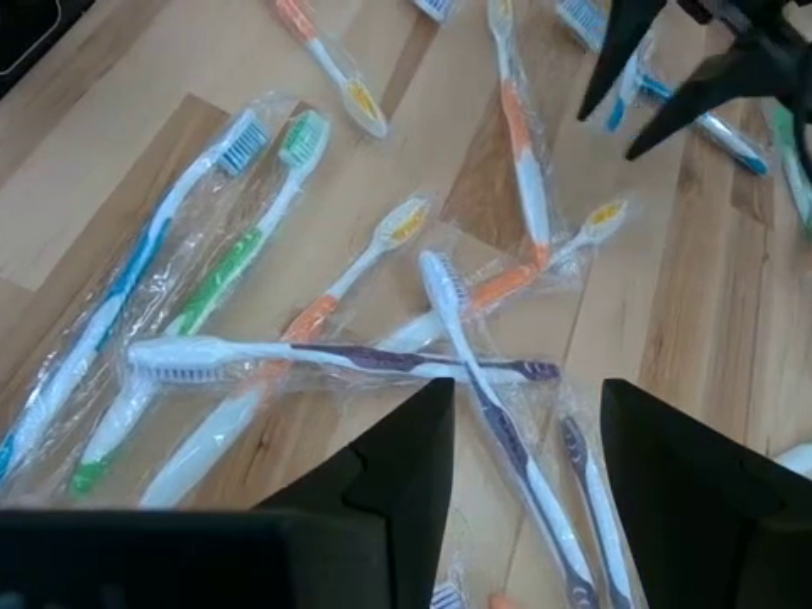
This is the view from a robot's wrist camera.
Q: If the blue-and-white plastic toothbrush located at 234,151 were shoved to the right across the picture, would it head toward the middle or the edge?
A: the middle
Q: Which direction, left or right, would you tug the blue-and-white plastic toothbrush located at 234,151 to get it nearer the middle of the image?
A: right
